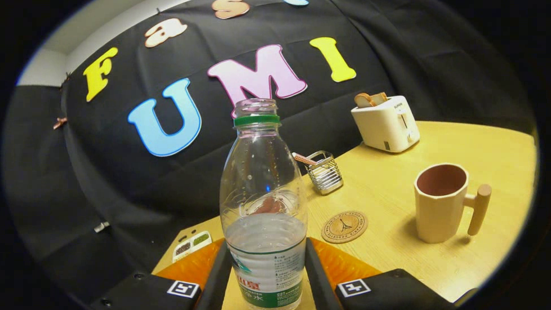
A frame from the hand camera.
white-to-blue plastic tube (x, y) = No white-to-blue plastic tube in view
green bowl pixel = Not in frame
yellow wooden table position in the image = (396, 202)
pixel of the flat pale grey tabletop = Not in view
